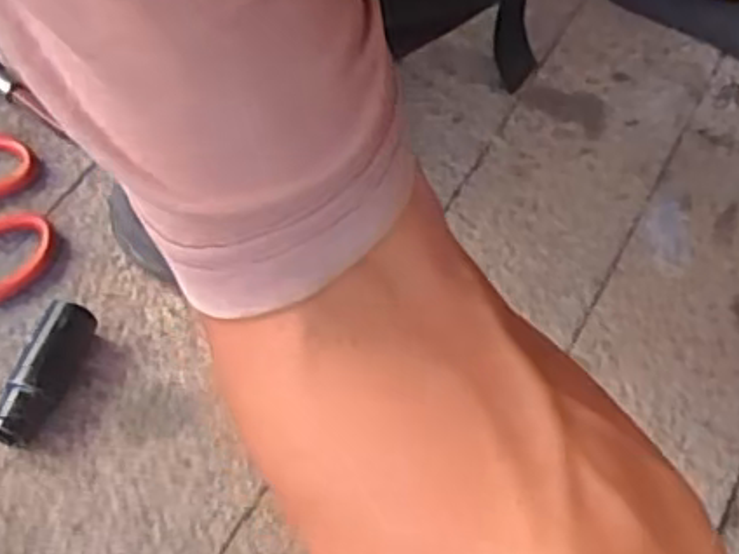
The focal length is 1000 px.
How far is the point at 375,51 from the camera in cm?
23.5

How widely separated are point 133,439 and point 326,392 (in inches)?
11.46

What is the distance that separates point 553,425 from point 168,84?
0.395 ft

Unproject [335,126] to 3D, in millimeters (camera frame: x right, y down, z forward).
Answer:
(-8, -34, 226)

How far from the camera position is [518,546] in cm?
22.6

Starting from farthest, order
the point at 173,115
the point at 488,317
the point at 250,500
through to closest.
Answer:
the point at 250,500
the point at 488,317
the point at 173,115

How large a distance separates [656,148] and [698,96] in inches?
2.20

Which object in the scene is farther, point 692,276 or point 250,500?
point 692,276

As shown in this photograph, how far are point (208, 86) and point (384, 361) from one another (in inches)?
3.06

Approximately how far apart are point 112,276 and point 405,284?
336 mm

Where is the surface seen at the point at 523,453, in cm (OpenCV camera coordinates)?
(3.6, 4.1, 23.6)

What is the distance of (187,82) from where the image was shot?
8.57 inches

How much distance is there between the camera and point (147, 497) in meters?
0.486

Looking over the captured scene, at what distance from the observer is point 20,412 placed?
488 millimetres

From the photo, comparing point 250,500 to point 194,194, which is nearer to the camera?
point 194,194

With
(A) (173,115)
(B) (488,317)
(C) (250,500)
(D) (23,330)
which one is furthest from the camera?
(D) (23,330)

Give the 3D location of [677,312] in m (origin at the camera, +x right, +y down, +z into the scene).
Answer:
(0.169, 0.019, 0.565)

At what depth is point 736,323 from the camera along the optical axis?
0.564 meters

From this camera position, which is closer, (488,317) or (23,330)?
(488,317)

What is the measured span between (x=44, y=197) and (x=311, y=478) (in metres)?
0.391

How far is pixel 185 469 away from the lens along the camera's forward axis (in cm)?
49.5

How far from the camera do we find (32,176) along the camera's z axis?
0.588 m

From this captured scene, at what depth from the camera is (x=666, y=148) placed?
24.95 inches
